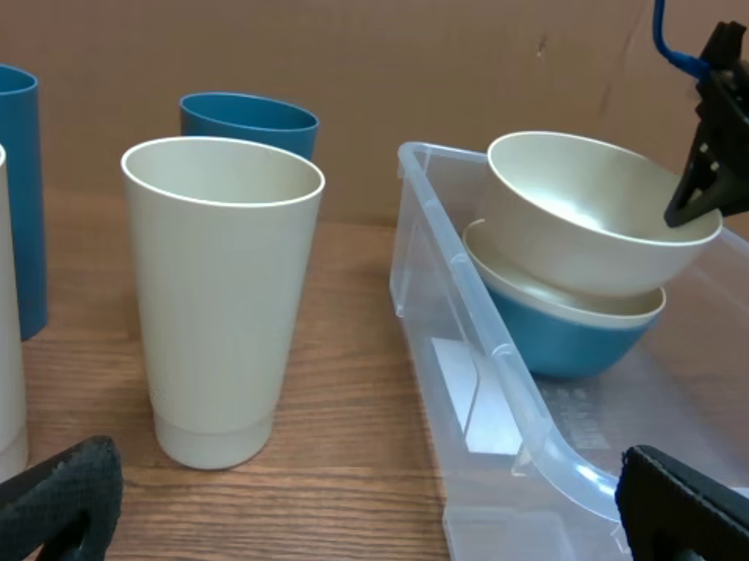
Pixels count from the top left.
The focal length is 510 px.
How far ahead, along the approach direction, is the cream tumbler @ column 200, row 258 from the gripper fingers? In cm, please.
For the fingertips to be even with the cream tumbler @ column 200, row 258, the arm must advance 12.0 cm.
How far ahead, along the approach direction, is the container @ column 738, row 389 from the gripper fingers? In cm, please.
For the fingertips to be even with the container @ column 738, row 389, the arm must advance 23.7 cm.
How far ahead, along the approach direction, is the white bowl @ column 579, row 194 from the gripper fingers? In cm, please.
For the fingertips to be even with the white bowl @ column 579, row 194, the arm must advance 35.2 cm.
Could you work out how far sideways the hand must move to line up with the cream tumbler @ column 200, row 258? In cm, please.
Lining my fingers up with the cream tumbler @ column 200, row 258 takes a sideways move of 7.0 cm left.
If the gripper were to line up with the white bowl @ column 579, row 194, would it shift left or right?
Compared with the jaws, the white bowl @ column 579, row 194 is off to the right.
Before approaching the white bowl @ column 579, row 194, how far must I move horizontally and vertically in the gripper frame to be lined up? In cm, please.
Aligning the claw with the white bowl @ column 579, row 194 in the end effector's frame takes 17.5 cm right and 5.0 cm down.
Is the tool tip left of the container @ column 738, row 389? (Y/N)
Y
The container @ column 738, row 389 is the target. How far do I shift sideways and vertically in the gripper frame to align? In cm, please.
To line the gripper up with the container @ column 738, row 389 in its own frame, it should move 27.7 cm right and 16.8 cm down.
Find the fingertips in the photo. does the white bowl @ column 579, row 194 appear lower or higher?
The white bowl @ column 579, row 194 is higher in the photo.
